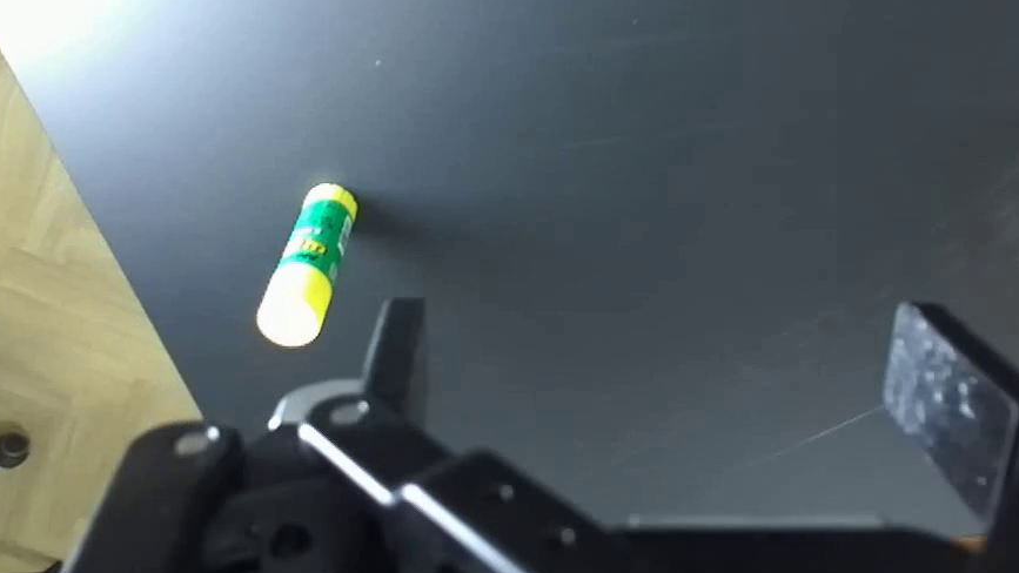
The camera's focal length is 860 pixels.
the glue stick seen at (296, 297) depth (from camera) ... 41.7 centimetres
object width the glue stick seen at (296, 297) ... 3.1 centimetres
